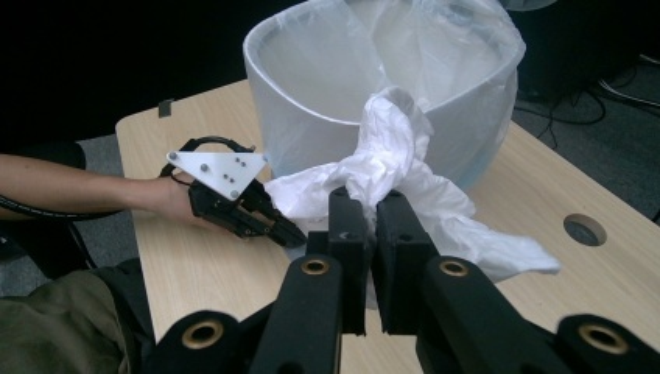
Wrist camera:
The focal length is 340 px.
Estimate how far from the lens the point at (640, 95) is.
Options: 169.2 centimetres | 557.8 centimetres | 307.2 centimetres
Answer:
169.2 centimetres
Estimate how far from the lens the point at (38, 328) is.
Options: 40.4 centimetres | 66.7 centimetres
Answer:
40.4 centimetres
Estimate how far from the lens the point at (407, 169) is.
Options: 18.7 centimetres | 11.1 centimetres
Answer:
11.1 centimetres
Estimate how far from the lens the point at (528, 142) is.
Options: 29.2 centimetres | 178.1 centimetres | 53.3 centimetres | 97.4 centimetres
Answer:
53.3 centimetres
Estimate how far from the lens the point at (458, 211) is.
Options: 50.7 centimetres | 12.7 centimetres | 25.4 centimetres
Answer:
12.7 centimetres
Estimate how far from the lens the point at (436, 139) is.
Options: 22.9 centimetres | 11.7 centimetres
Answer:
22.9 centimetres
